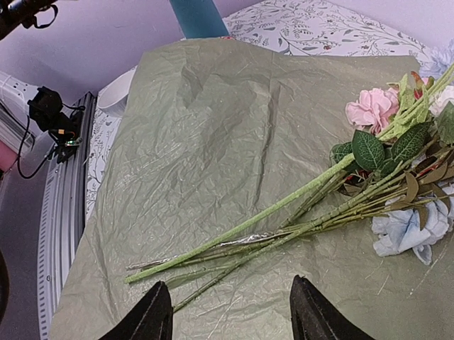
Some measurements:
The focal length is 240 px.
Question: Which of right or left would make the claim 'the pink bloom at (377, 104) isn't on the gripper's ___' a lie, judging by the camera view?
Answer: right

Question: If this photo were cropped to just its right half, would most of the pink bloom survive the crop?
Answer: yes

